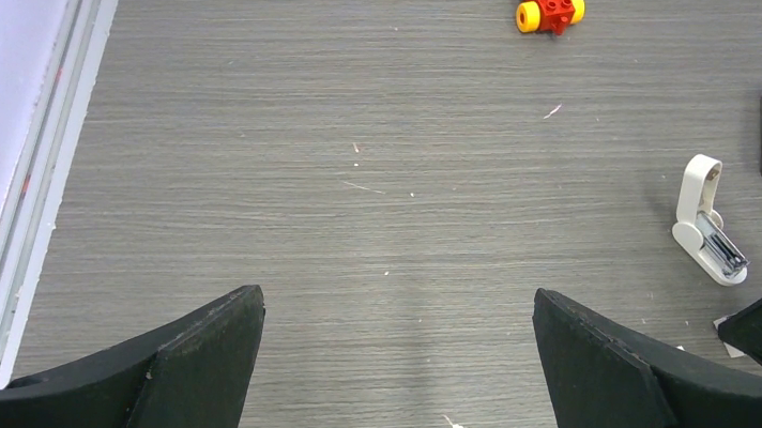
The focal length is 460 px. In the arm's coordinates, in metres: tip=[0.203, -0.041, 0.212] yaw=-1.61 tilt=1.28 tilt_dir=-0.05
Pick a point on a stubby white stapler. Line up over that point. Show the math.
Stubby white stapler: pixel (700, 235)
Going straight down, the gripper lands at: (390, 376)
Gap right in the image ≈ 0.245 m
Gap up in the image ≈ 0.105 m
Image right, in the arm's axes = (cos(yaw), sin(yaw)) = (cos(-1.61), sin(-1.61)) = (-0.039, -0.999)
Image up, in the arm's axes = (-sin(yaw), cos(yaw)) = (0.999, -0.039)
Move = gap right * image right + gap up * image up = 0.245 * (-0.039, -0.999) + 0.105 * (0.999, -0.039) = (0.095, -0.249) m
Target = tip + move = (0.203, -0.041) + (0.095, -0.249) = (0.298, -0.290) m
Length of the move = sqrt(0.095^2 + (-0.249)^2) = 0.267 m
Already lined up (within 0.02 m)? 0.267 >= 0.02, so no
